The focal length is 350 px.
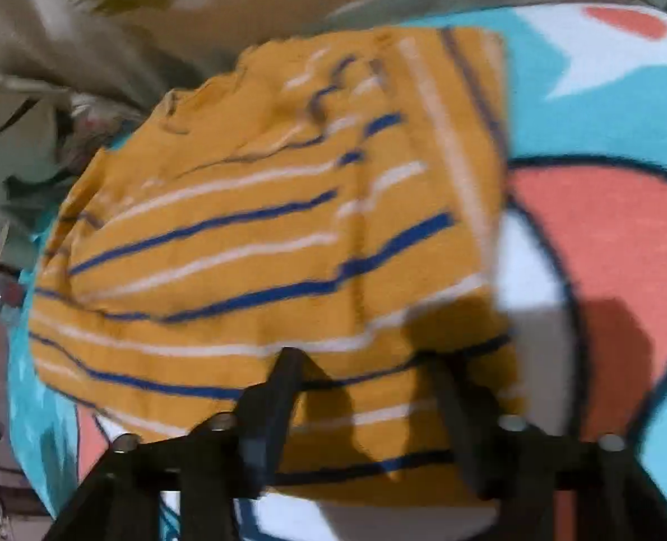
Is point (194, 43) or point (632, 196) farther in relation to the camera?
point (194, 43)

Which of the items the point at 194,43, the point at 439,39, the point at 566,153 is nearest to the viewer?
the point at 566,153

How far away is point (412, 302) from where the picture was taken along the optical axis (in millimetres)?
109

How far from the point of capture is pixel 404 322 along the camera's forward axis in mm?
110

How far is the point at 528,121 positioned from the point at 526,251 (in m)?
0.063

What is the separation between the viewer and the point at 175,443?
2.81 inches

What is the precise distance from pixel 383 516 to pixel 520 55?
0.736 feet

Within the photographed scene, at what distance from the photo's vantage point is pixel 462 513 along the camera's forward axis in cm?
9.4

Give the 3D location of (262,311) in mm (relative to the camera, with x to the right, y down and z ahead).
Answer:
(-29, 16, 134)

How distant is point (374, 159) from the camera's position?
0.433ft

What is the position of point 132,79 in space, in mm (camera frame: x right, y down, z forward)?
(-264, -238, 334)

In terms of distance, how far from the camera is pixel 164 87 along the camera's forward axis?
1.145 feet

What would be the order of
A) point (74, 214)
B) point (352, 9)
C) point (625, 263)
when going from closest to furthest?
point (625, 263) < point (352, 9) < point (74, 214)

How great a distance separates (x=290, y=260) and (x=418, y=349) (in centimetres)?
6.0

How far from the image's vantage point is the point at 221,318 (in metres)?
0.144

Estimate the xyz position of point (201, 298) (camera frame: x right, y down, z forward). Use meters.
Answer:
(-0.060, 0.013, 0.149)

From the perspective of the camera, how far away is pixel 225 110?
20.8cm

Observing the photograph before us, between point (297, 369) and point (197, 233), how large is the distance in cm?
8.8

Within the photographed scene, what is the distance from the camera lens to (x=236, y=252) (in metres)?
0.145

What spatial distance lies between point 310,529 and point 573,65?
251 mm

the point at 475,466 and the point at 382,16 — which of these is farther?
the point at 382,16

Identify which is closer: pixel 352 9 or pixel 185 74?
pixel 352 9

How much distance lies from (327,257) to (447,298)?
4.7 centimetres
